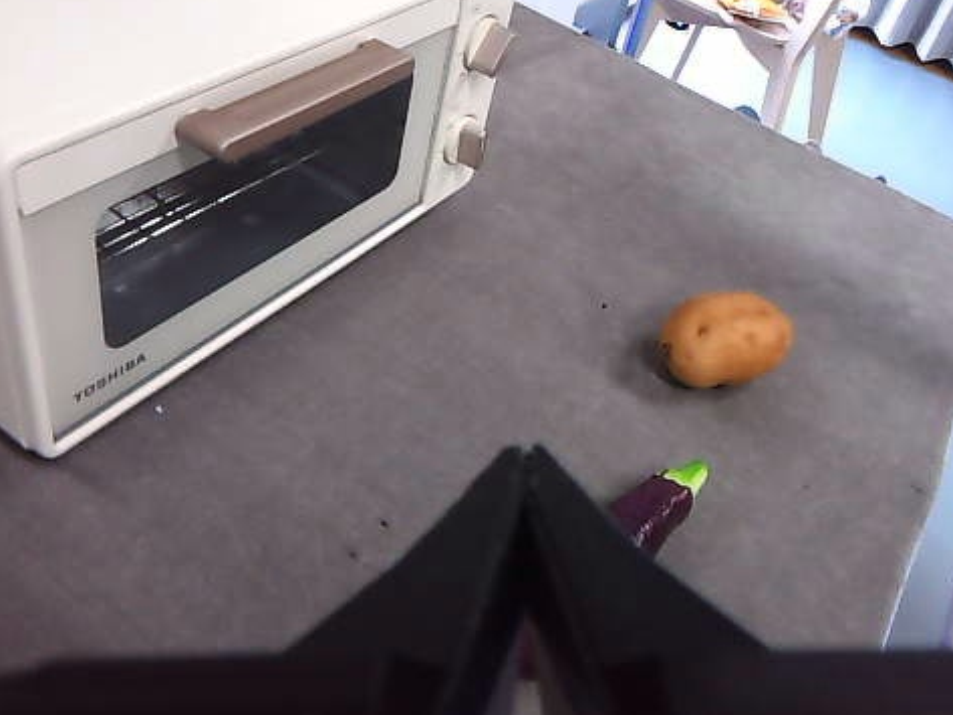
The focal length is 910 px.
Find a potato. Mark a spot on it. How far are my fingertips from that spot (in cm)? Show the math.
Where the fingertips would meet: pixel (530, 512), depth ≈ 12.3 cm
Potato: pixel (724, 337), depth ≈ 59.1 cm
Forward = object depth - fingertip depth = 59.1 - 12.3 = 46.8 cm
Right of the fingertips ≈ 12.9 cm
Down from the fingertips ≈ -0.1 cm
Distance = √(forward² + right² + down²) = √(46.8² + 12.9² + (-0.1)²) = 48.5 cm
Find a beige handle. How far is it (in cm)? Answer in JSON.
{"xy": [232, 131], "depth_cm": 39.6}
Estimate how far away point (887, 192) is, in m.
0.881
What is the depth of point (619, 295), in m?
0.677
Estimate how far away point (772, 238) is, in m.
0.779
